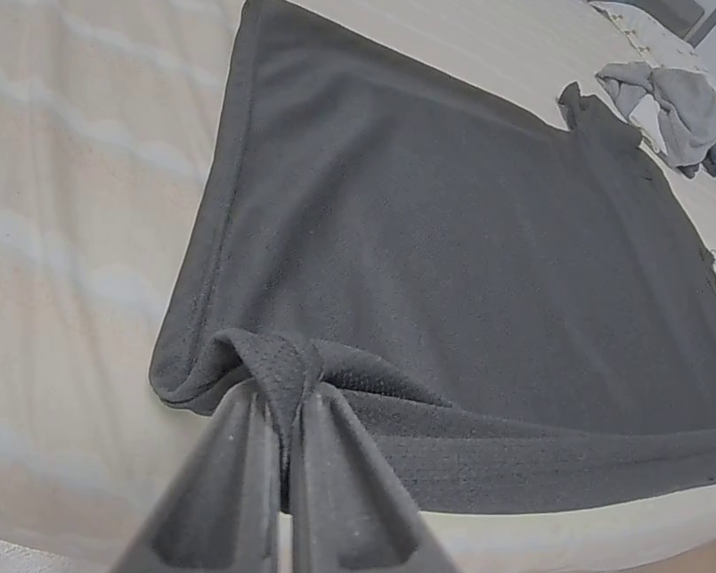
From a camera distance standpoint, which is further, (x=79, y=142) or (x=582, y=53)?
(x=582, y=53)

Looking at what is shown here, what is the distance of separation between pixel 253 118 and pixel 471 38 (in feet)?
1.292

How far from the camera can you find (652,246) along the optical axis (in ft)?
1.463

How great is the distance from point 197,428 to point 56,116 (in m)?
0.162

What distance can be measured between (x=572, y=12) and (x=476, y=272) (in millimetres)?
1161

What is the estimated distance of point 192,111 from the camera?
239 mm

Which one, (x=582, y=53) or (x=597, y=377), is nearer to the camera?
(x=597, y=377)

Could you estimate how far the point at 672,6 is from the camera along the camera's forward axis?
4.833ft

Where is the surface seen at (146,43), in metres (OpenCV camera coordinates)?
(-0.133, -0.150, 0.244)

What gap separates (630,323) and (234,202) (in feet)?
1.004

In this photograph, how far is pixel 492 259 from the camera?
0.296 meters

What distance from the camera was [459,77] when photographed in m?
0.435

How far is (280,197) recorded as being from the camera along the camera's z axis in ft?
0.776

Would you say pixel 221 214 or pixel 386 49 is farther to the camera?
pixel 386 49

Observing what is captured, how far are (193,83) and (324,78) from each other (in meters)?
0.098

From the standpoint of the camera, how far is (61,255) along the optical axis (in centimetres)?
16.6

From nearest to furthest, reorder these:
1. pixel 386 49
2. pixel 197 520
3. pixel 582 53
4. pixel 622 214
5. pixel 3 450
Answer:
pixel 197 520 → pixel 3 450 → pixel 386 49 → pixel 622 214 → pixel 582 53

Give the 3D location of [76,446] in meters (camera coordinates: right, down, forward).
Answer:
(-0.096, 0.062, 0.148)

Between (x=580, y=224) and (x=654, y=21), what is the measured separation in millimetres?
1415

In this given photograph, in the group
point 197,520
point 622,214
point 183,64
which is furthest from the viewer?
point 622,214

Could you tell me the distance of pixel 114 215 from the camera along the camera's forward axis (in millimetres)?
187

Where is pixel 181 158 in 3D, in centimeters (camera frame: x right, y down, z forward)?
(-9.1, -6.4, 22.1)

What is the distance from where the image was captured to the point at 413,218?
0.281 metres
